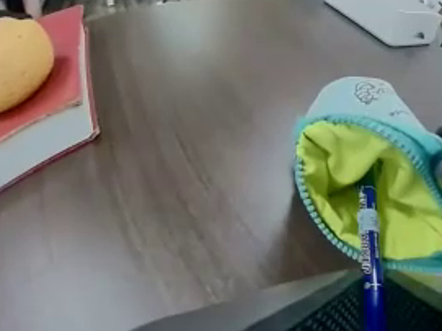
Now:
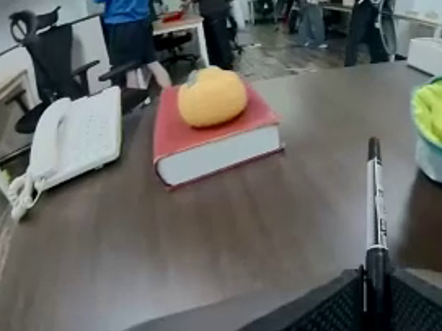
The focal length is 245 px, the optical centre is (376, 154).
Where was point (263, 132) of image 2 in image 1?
[70, 115]
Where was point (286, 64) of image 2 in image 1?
out of view
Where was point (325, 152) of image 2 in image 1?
[152, 143]
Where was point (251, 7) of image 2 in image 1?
out of view
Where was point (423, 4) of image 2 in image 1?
out of view
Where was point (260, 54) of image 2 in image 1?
out of view
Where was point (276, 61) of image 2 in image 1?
out of view
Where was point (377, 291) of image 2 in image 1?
on the gripper
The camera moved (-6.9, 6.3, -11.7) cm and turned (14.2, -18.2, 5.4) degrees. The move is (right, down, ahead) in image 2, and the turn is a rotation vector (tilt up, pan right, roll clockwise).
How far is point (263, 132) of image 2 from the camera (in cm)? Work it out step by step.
Same point in image 1: (70, 115)
Lens distortion: too large to triangulate
Estimated depth ≈ 32.4 cm
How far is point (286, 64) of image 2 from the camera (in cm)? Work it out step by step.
Same point in image 1: out of view, so can't triangulate
Estimated depth ≈ 330.9 cm
